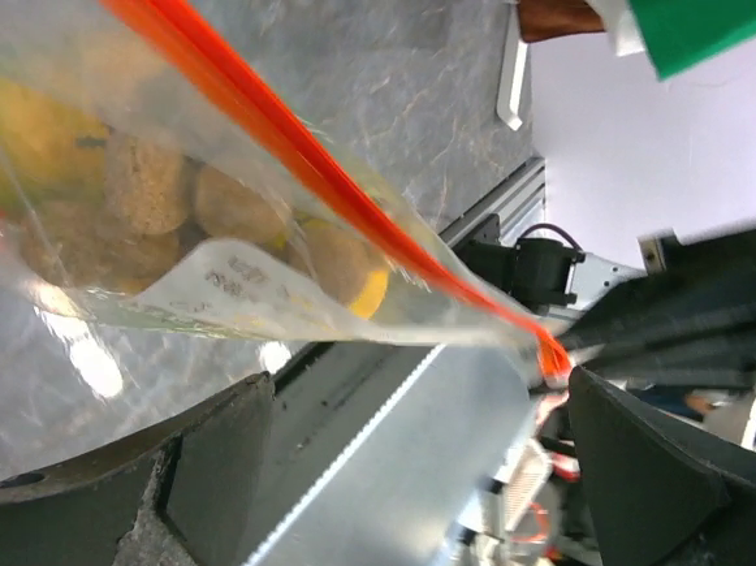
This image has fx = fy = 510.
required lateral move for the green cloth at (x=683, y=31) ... Right.
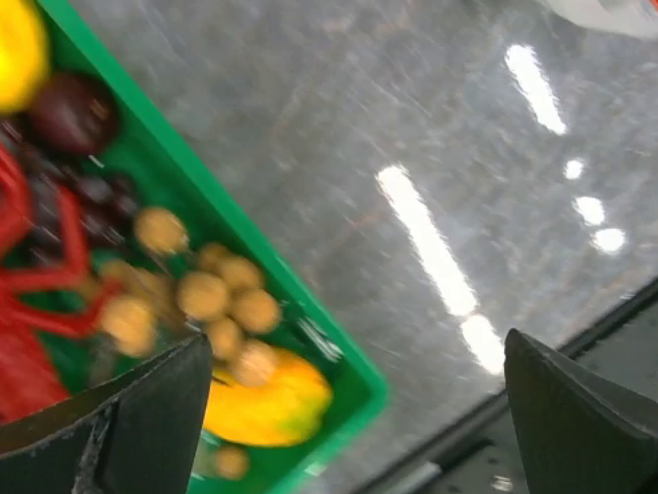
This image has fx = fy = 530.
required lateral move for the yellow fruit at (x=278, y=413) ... Left.
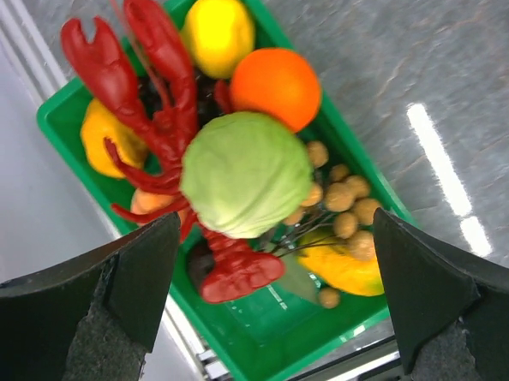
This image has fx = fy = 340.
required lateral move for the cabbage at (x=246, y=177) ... Left.
